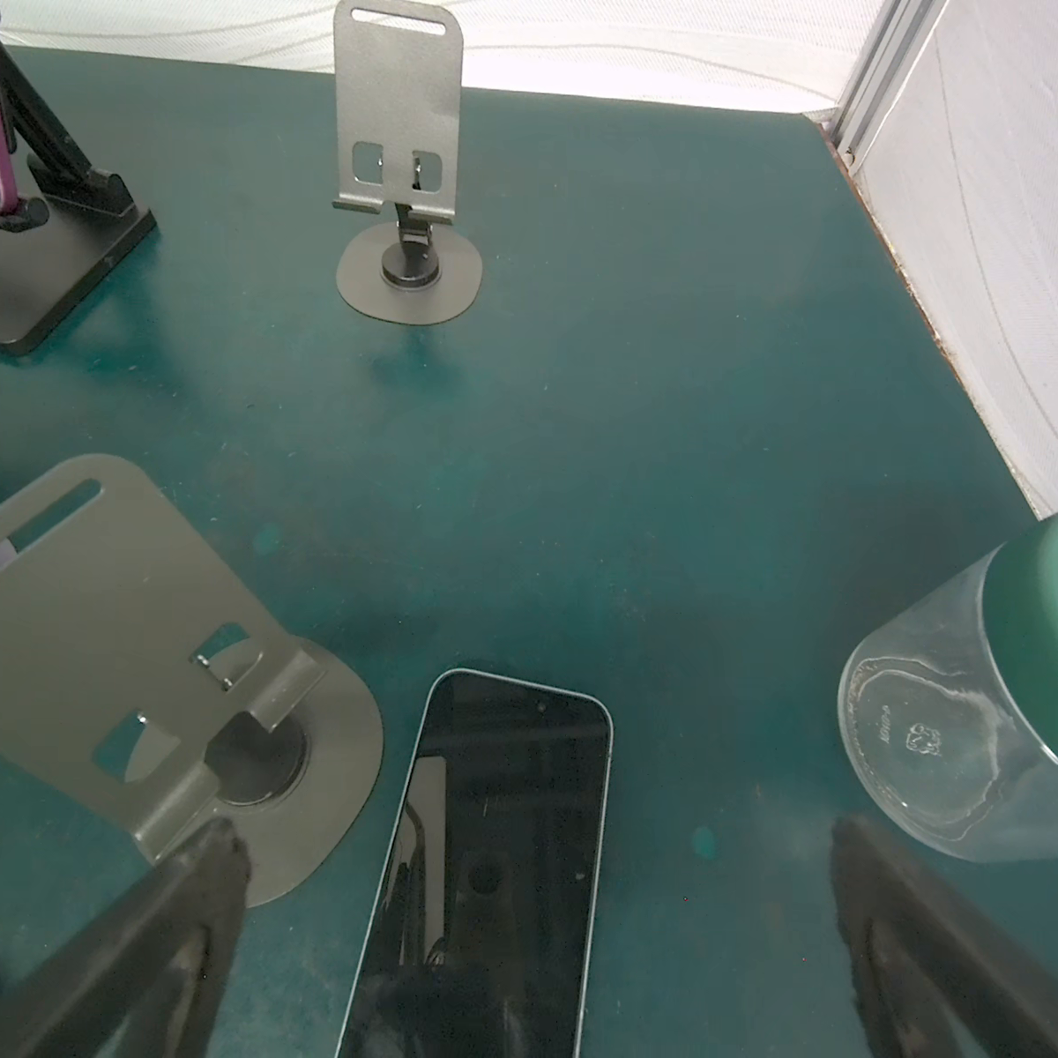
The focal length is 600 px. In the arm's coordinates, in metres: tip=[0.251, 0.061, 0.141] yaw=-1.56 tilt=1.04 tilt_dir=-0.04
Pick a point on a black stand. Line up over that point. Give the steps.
Black stand: at (2, 292)
Spot straight below the gripper: (494, 888)
Gap right in the image ≈ -0.260 m
Gap up in the image ≈ 0.247 m
Image right, in the arm's axes = (cos(yaw), sin(yaw)) = (cos(-1.56), sin(-1.56)) = (0.011, -1.000)
Image up, in the arm's axes = (-sin(yaw), cos(yaw)) = (1.000, 0.011)
Move = gap right · image right + gap up · image up = -0.260 · (0.011, -1.000) + 0.247 · (1.000, 0.011) = (0.244, 0.263) m
New position = tip + move = (0.251, 0.061) + (0.244, 0.263) = (0.495, 0.324) m
Length of the move = √(0.244² + 0.263²) = 0.359 m
Lined up before the move (within 0.02 m)? 0.359 ≥ 0.02, so no
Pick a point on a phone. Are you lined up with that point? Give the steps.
Phone: at (472, 967)
Spot straight below the gripper: (494, 888)
Gap right in the image ≈ -0.006 m
Gap up in the image ≈ -0.020 m
Image right, in the arm's axes = (cos(yaw), sin(yaw)) = (cos(-1.56), sin(-1.56)) = (0.011, -1.000)
Image up, in the arm's axes = (-sin(yaw), cos(yaw)) = (1.000, 0.011)
Move = gap right · image right + gap up · image up = -0.006 · (0.011, -1.000) + (-0.020) · (1.000, 0.011) = (-0.020, 0.006) m
New position = tip + move = (0.251, 0.061) + (-0.020, 0.006) = (0.231, 0.067) m
Length of the move = √((-0.020)² + 0.006²) = 0.021 m
Lined up (within 0.02 m)? 0.021 ≥ 0.02, so no
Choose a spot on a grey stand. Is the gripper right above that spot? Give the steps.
Grey stand: at (61, 659)
Spot straight below the gripper: (494, 888)
Gap right in the image ≈ -0.105 m
Gap up in the image ≈ 0.040 m
Image right, in the arm's axes = (cos(yaw), sin(yaw)) = (cos(-1.56), sin(-1.56)) = (0.011, -1.000)
Image up, in the arm's axes = (-sin(yaw), cos(yaw)) = (1.000, 0.011)
Move = gap right · image right + gap up · image up = -0.105 · (0.011, -1.000) + 0.040 · (1.000, 0.011) = (0.039, 0.105) m
New position = tip + move = (0.251, 0.061) + (0.039, 0.105) = (0.290, 0.166) m
Length of the move = √(0.039² + 0.105²) = 0.112 m
Lined up (within 0.02 m)? 0.112 ≥ 0.02, so no
